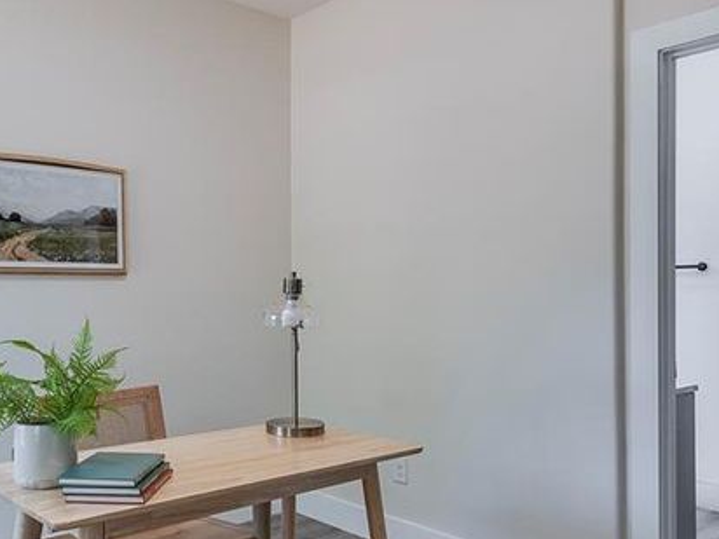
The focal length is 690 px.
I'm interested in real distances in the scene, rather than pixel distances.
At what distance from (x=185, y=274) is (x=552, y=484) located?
191 cm

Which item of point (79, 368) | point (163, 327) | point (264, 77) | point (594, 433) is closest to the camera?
point (79, 368)

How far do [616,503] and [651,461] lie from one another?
21 centimetres

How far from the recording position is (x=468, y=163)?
320 cm

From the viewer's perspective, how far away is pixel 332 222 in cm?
381

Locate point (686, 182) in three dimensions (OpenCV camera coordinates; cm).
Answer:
(188, -51, 456)

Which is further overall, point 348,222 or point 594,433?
point 348,222

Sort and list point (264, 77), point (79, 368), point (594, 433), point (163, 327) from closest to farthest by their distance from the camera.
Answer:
point (79, 368) → point (594, 433) → point (163, 327) → point (264, 77)

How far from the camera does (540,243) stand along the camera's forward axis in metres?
2.96

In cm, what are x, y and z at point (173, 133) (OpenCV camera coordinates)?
(-95, -68, 341)

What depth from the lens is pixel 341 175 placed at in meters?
3.77

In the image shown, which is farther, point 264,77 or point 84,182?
point 264,77

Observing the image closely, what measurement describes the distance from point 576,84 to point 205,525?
214cm

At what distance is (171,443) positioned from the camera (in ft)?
7.00

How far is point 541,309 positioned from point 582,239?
315 millimetres

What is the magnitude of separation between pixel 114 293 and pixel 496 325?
172 centimetres

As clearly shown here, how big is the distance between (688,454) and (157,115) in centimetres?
279

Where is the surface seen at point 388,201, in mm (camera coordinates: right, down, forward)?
(114, -332, 3533)

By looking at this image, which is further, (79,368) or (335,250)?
(335,250)

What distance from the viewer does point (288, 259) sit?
3991 mm

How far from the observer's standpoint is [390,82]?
3.54 meters

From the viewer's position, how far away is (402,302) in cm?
345

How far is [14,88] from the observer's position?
2798 mm
